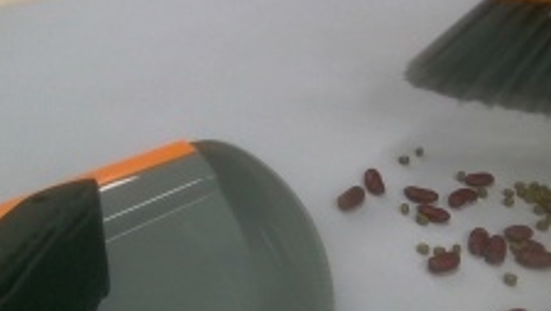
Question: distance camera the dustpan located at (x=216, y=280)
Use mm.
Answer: ~200 mm

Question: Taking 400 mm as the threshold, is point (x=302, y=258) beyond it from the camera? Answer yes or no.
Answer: no

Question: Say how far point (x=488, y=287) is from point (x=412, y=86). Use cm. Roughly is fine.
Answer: ~15 cm

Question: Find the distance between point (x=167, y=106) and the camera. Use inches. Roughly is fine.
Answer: ~11 in

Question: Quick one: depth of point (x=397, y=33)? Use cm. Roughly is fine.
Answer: ~40 cm

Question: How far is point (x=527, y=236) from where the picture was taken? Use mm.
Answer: ~240 mm

